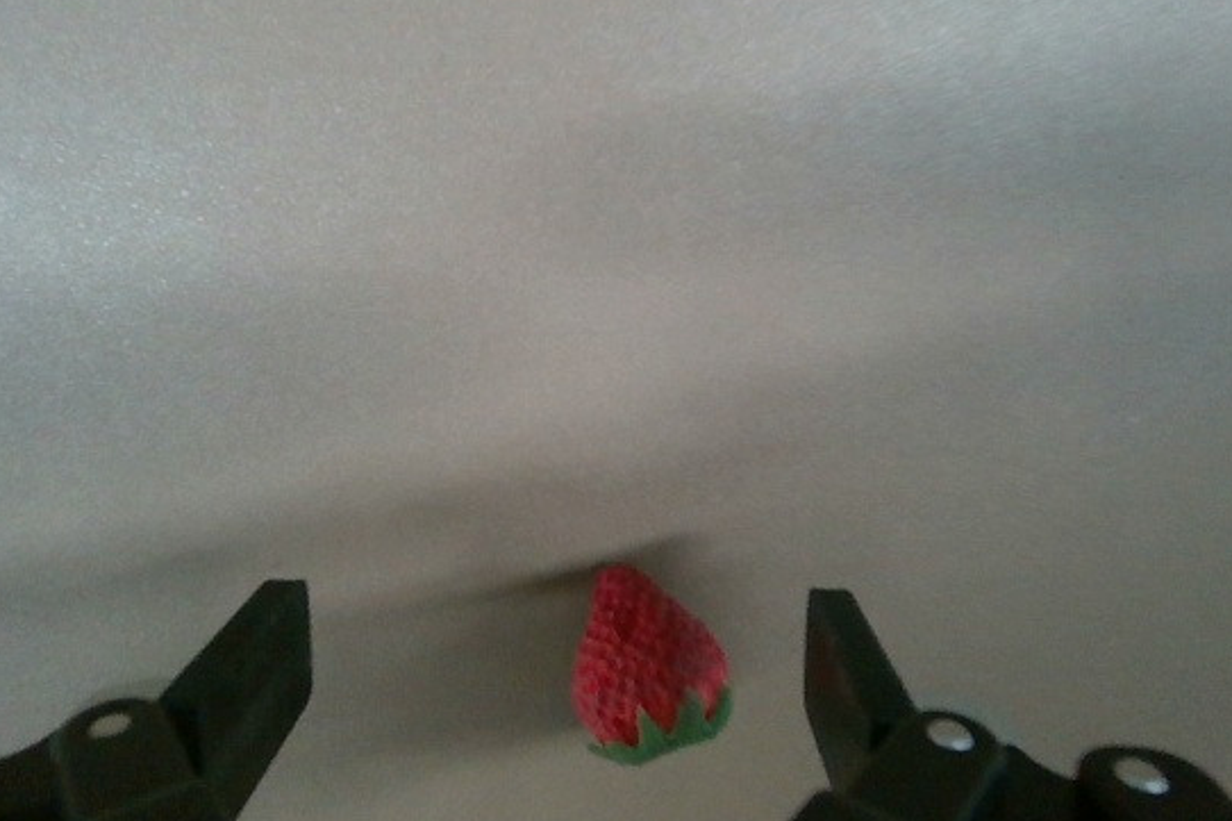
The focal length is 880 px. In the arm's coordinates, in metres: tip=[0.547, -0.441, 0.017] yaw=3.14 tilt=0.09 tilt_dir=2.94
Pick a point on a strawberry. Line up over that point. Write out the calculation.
Strawberry: pixel (648, 678)
Going straight down, the gripper lands at: (556, 589)
Gap right in the image ≈ 0.017 m
Gap up in the image ≈ -0.007 m
Image right, in the arm's axes = (cos(yaw), sin(yaw)) = (cos(3.14), sin(3.14)) = (-1.000, 0.002)
Image up, in the arm's axes = (-sin(yaw), cos(yaw)) = (-0.002, -1.000)
Move = gap right * image right + gap up * image up = 0.017 * (-1.000, 0.002) + (-0.007) * (-0.002, -1.000) = (-0.017, 0.007) m
Goal = tip + move = (0.547, -0.441) + (-0.017, 0.007) = (0.530, -0.434) m
Distance to move = sqrt((-0.017)^2 + 0.007^2) = 0.018 m
Already lined up (within 0.02 m)? 0.018 < 0.02, so yes
